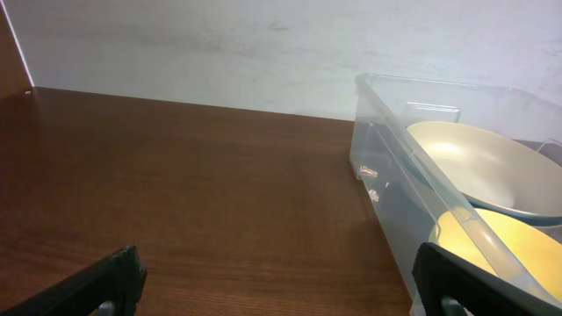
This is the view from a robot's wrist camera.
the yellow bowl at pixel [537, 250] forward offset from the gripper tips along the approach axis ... 4.7 in
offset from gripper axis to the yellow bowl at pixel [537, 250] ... 8.9 in to the right, 4.3 in down
